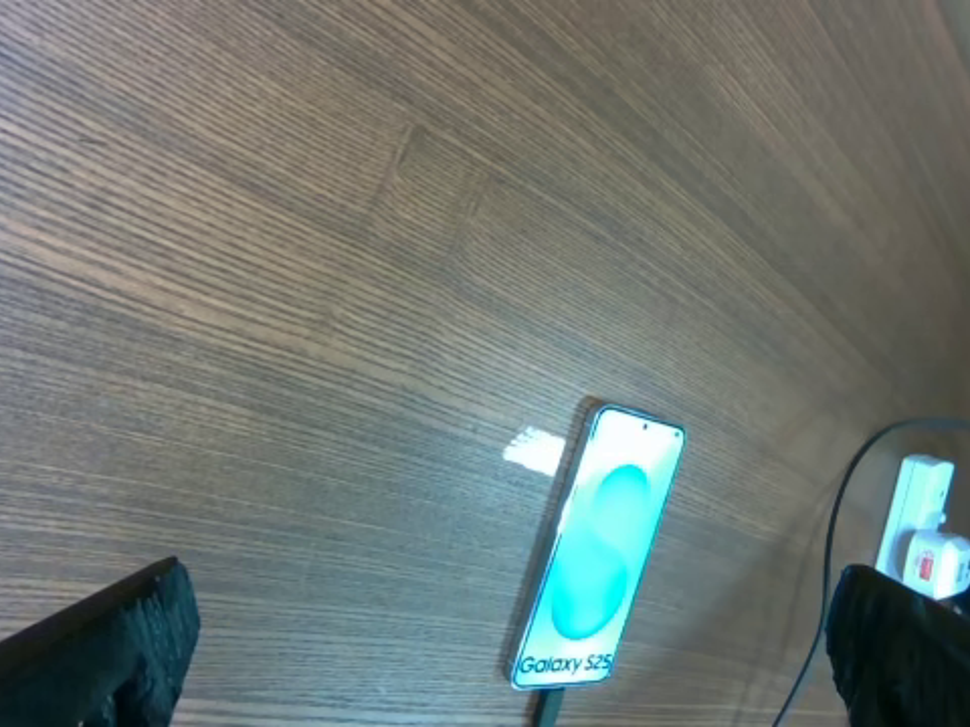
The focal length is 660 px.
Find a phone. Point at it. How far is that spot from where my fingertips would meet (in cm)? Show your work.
Where the fingertips would meet: pixel (515, 596), depth ≈ 9.5 cm
Phone: pixel (631, 447), depth ≈ 33.1 cm
Ahead = object depth - fingertip depth = 33.1 - 9.5 = 23.6 cm
Right of the fingertips ≈ 5.6 cm
Down from the fingertips ≈ 0.8 cm
Total distance = √(ahead² + right² + down²) = √(23.6² + 5.6² + 0.8²) = 24.3 cm
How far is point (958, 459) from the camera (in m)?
0.623
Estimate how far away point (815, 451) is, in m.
0.457
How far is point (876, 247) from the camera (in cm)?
45.7
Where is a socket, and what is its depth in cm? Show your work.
Pixel: (922, 485)
Edges: (890, 512), (939, 525)
Span in the image = √((939 - 890)² + (525 - 512)²) = 51 px
Physical span ≈ 4.1 cm
Distance = focal length × physical span / span in the image = 660 × 4.1 / 51 = 53.1 cm
